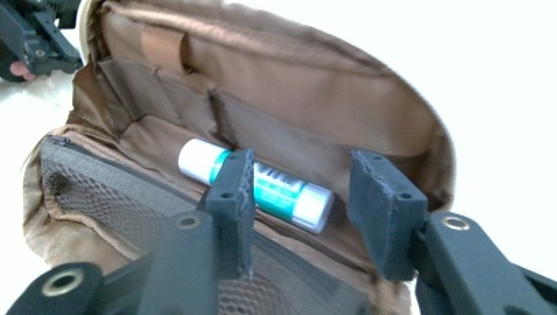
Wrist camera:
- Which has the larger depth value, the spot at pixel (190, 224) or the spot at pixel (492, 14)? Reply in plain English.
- The spot at pixel (492, 14) is further away.
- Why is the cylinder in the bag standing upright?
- It isn't upright; the cylinder is lying on its side.
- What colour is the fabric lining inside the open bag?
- Brown
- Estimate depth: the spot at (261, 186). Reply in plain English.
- About 15.9 cm from the camera.
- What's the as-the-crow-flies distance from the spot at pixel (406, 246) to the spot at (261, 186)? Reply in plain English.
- Straight line: 9.3 cm.
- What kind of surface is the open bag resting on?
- It's resting on a plain white surface.
